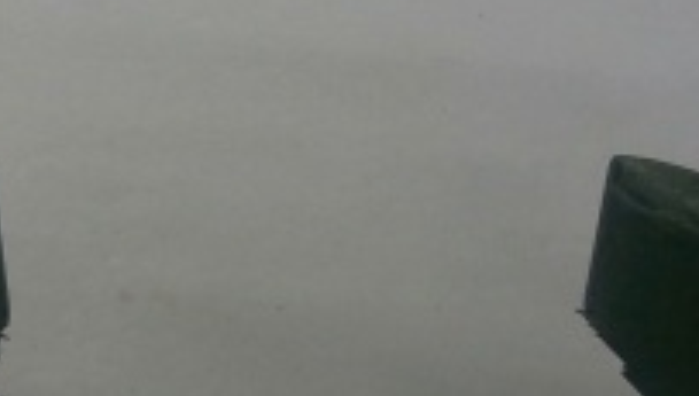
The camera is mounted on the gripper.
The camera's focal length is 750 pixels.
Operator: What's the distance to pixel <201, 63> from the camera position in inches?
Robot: It's 6.7 inches away.
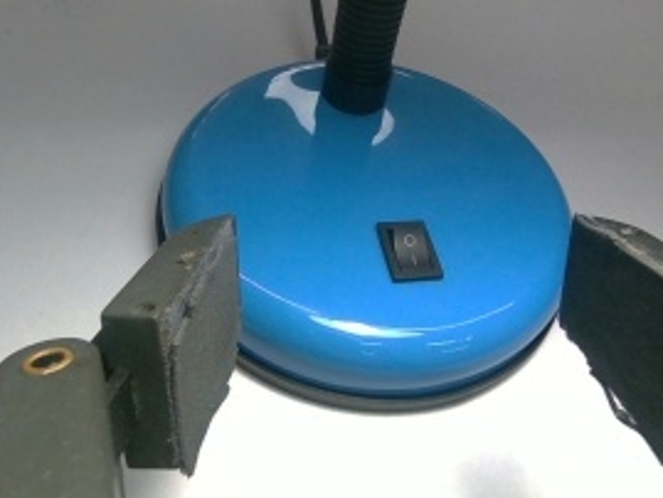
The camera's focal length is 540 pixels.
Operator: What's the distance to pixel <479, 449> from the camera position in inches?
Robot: It's 5.9 inches away.
